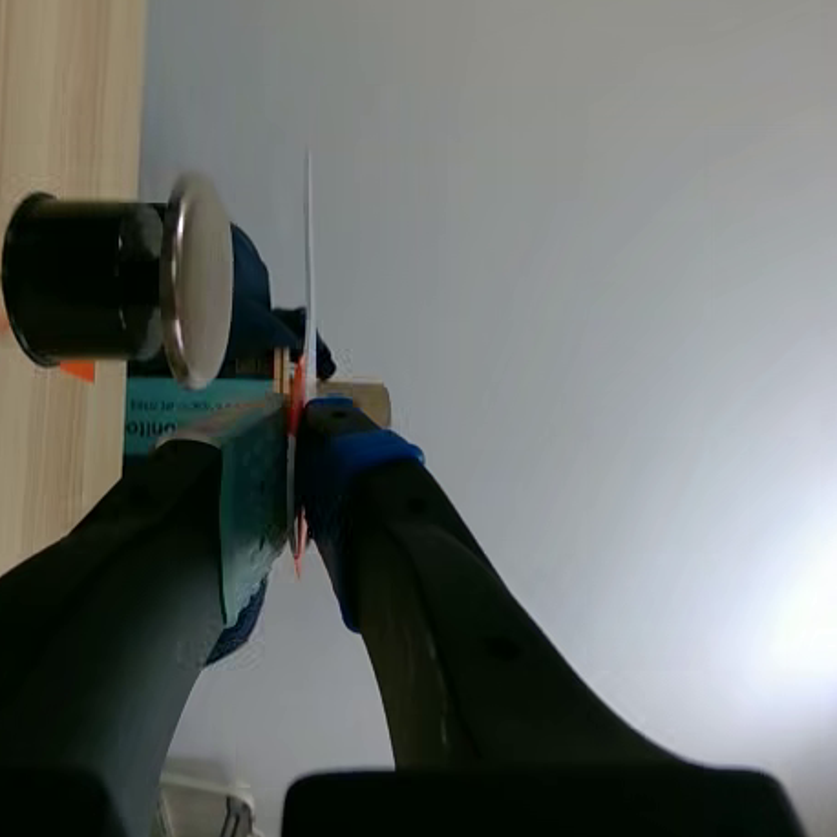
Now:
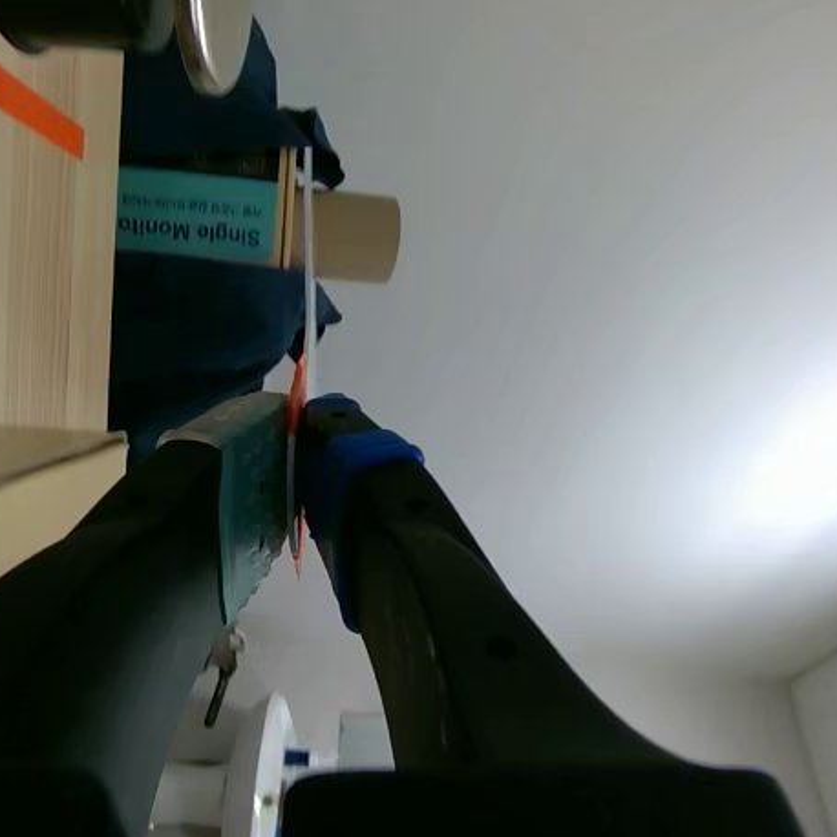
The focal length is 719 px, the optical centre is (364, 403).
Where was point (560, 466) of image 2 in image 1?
[581, 623]
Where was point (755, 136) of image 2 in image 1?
[718, 292]
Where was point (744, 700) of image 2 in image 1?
out of view
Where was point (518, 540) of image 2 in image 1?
hidden
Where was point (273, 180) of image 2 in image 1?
[269, 376]
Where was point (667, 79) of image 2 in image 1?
[628, 250]
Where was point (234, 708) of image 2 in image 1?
out of view
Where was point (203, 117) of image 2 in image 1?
hidden
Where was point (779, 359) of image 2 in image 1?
[783, 496]
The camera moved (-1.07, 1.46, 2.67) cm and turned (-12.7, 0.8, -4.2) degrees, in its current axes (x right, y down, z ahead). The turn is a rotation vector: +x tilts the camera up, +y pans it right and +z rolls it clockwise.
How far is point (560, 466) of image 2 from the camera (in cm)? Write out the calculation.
Match in image 1: (581, 623)
Lens distortion: small
With the camera's turn undone = (581, 623) rotated by (12.7, -0.8, 4.2) degrees = (551, 471)
Parallax in x = 551 - 560 = -9 px, too small to triangulate
Depth by eye: about 156.9 cm
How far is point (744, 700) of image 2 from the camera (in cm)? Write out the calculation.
Match in image 1: out of view, so can't triangulate
Depth by eye: about 228.4 cm
